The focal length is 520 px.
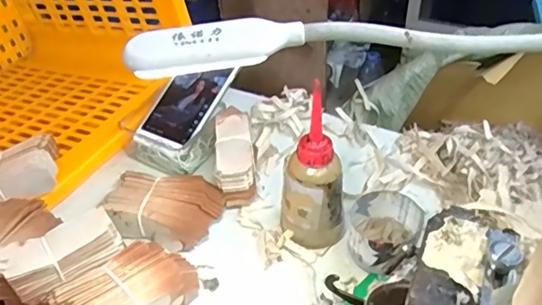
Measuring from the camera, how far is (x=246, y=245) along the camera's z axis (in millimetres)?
545

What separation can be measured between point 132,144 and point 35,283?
22.4cm

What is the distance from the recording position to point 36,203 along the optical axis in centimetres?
52.0

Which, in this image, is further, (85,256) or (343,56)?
(343,56)

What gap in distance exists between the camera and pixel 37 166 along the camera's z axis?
0.544 meters

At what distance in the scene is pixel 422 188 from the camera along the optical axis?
593 millimetres

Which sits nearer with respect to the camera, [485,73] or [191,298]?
[191,298]

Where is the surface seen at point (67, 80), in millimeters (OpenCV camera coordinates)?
(-312, -110, 794)

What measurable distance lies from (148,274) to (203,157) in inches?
7.51

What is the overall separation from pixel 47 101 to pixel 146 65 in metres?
0.575

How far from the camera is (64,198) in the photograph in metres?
0.593

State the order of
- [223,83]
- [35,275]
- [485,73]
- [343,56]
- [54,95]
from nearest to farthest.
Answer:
[35,275]
[223,83]
[54,95]
[485,73]
[343,56]

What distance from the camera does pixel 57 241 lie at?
1.569 ft

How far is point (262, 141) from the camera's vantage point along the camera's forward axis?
661mm

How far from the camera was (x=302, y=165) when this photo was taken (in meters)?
0.484

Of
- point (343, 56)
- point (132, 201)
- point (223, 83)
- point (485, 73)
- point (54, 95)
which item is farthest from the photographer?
point (343, 56)

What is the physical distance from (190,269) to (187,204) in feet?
0.234

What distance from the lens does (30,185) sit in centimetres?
55.3

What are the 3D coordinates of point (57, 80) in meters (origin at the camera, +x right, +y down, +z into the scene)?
(-0.330, -0.112, 0.802)

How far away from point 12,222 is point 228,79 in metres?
0.284

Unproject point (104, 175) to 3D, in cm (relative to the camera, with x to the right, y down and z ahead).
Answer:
(-20.5, 2.8, 63.7)

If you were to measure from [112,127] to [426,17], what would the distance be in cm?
151.9

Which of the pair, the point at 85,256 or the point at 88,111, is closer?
the point at 85,256
